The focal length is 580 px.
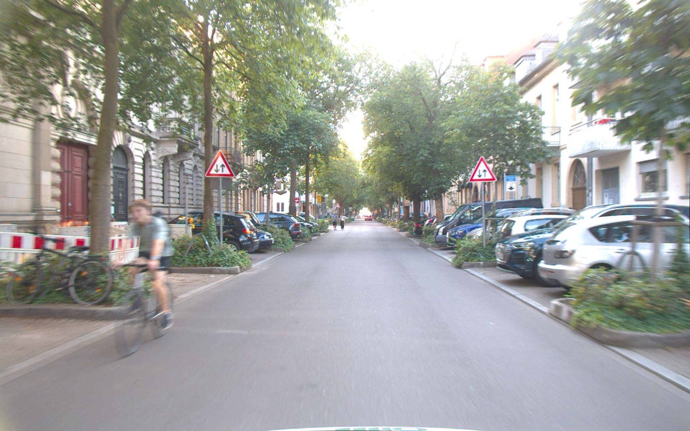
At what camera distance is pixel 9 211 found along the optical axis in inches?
641

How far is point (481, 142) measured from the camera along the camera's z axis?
18.5 meters

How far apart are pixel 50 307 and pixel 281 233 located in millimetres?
18238

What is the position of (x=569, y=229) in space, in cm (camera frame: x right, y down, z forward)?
(440, 34, 1169)

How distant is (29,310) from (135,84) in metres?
8.88

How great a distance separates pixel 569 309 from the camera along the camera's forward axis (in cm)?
870

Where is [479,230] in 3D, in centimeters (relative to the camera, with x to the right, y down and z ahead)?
(448, 63, 2024)

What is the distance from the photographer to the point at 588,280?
8547 mm

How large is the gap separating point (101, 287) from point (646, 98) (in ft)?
27.5

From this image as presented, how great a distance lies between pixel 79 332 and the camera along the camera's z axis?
807cm

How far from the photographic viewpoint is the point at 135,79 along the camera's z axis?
16563mm

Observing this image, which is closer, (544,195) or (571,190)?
(571,190)

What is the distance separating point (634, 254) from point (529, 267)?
416cm

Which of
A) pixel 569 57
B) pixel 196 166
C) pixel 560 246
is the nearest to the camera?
pixel 569 57

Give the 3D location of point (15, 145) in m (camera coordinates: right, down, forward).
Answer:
(-9.54, -1.80, 16.54)

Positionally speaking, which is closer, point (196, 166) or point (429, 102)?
point (429, 102)

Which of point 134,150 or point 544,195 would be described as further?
point 544,195

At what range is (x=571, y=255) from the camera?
33.9 feet

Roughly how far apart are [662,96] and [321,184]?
45.3 meters

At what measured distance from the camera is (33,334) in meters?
7.90

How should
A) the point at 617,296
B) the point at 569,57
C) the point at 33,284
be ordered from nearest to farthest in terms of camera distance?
the point at 617,296
the point at 569,57
the point at 33,284

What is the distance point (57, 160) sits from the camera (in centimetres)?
1946

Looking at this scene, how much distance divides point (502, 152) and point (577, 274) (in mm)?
8105
